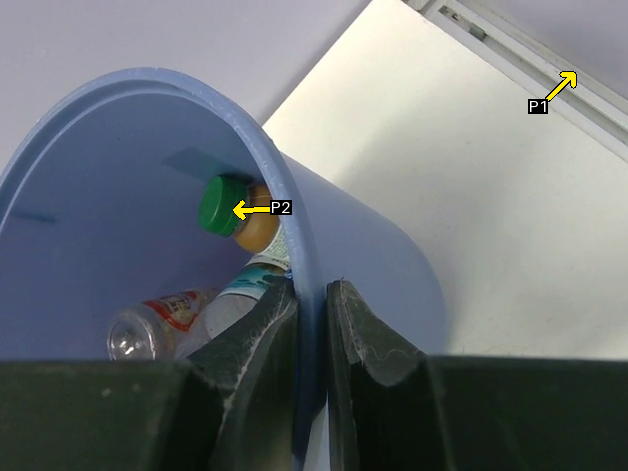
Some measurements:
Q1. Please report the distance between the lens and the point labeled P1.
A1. 14.9 in

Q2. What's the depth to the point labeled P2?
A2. 11.9 in

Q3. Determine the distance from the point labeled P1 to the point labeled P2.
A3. 12.9 in

